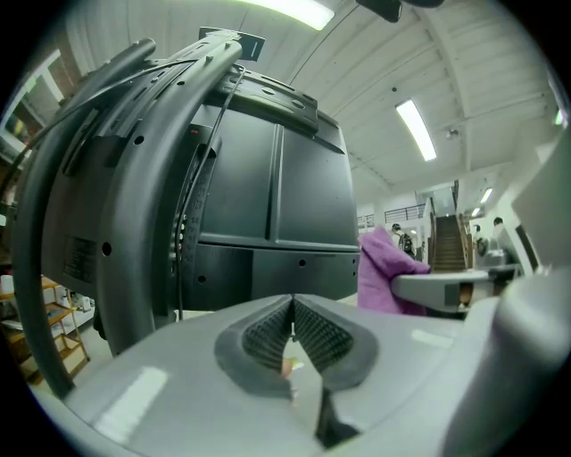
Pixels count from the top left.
**What depth does the camera see point column 200, row 195 at?
(A) 39.5 centimetres
(B) 18.9 centimetres**
(B)

**Can you tell me which is farther away, point column 344, row 279 or point column 177, row 203?
(A) point column 344, row 279
(B) point column 177, row 203**
(A)

**Distance between point column 177, row 203 and point column 285, row 253 please
(A) 5.5 centimetres
(B) 3.0 centimetres
(C) 10.0 centimetres
(D) 18.4 centimetres**
(D)

**Point column 253, row 166 or point column 190, row 242: which one is nearer the camera?
(A) point column 253, row 166
(B) point column 190, row 242**
(B)

**If I'm looking through this camera, how far away is point column 275, row 263?
(A) 14.8 centimetres
(B) 10.2 centimetres
(C) 21.5 centimetres**
(C)

**Tell me how far into the scene point column 285, row 253 sits, measured from the camera.
(A) 41.8 centimetres
(B) 12.3 centimetres
(C) 22.7 centimetres**
(C)

**Calculate the distance from point column 253, row 166 to point column 344, row 279.
(A) 31.0 centimetres
(B) 45.0 centimetres
(C) 65.3 centimetres**
(A)

**I'm wondering how far point column 275, row 263 is from point column 200, row 195.
(A) 9.8 centimetres
(B) 16.4 centimetres
(C) 5.9 centimetres**
(B)

